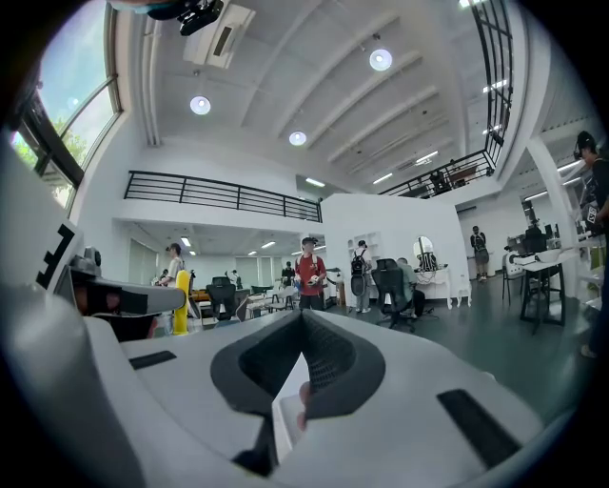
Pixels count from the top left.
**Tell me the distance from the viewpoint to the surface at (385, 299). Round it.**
I'd say 6 feet.

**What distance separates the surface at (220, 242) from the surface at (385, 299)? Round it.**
About 17 feet, straight-line.

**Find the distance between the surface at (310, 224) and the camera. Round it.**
About 15 feet from the camera.

